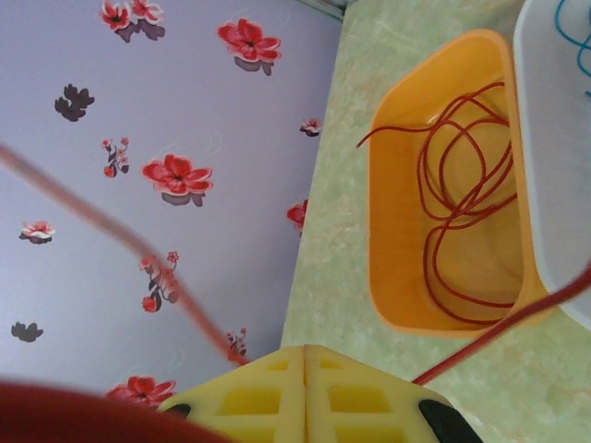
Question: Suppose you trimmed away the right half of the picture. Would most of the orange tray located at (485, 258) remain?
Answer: no

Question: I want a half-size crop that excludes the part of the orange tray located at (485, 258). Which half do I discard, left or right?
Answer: right

